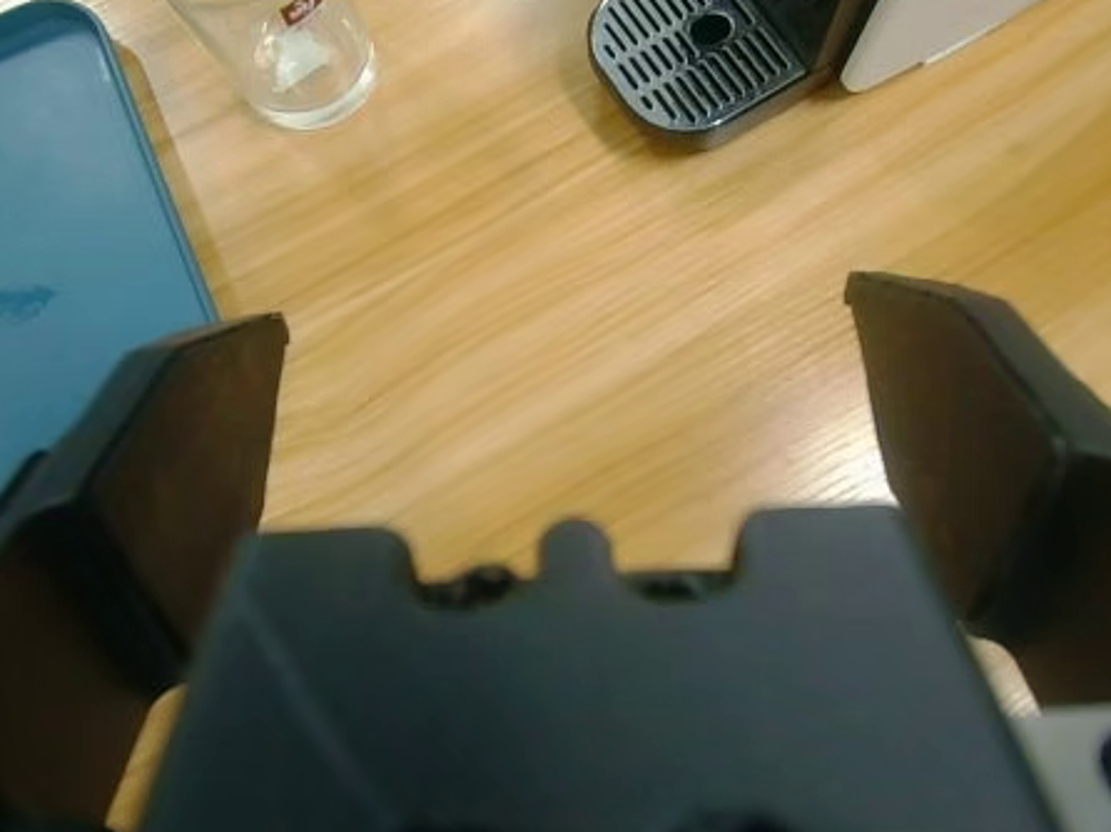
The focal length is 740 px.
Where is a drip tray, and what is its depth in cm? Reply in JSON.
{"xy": [688, 53], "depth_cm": 32.7}
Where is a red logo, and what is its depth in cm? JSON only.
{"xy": [302, 8], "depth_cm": 28.4}
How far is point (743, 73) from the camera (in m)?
0.322
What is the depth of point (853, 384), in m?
0.312
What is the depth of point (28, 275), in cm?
33.6
